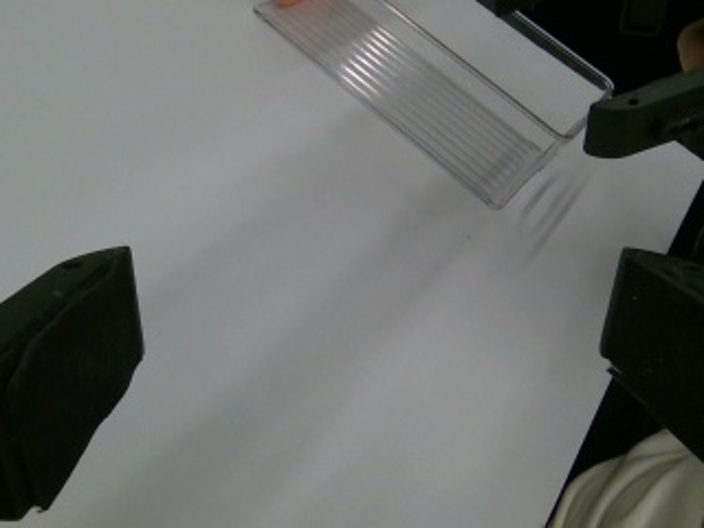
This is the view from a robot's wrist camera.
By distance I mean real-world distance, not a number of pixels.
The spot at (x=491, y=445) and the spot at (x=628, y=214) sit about 9.7in from each other.
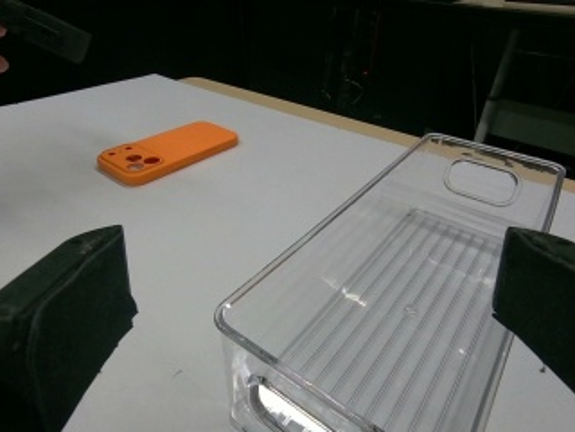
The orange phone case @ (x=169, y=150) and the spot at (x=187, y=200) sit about 3.6in from each other.
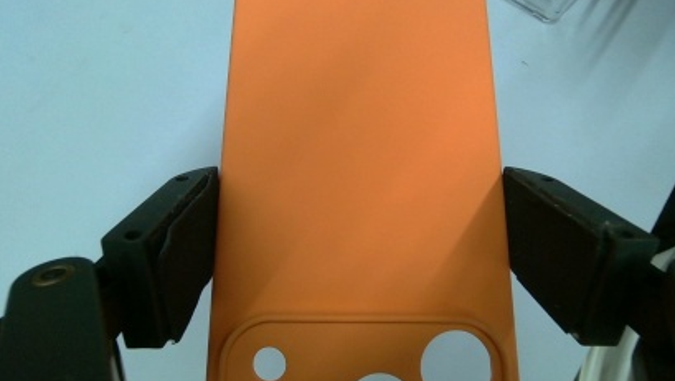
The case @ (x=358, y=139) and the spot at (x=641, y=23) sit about 11.2in from each other.
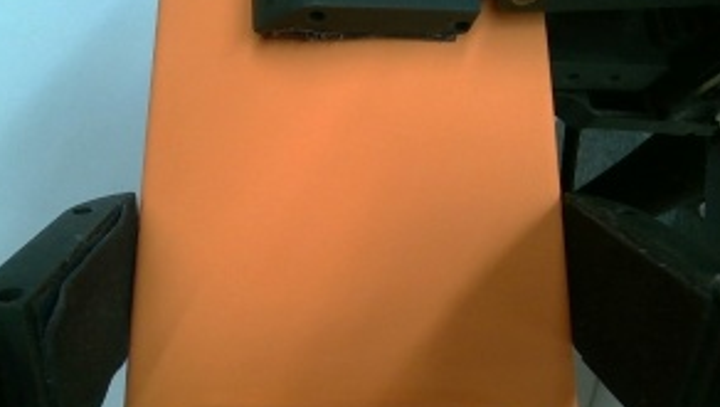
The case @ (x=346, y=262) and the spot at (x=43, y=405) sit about 1.8in from each other.
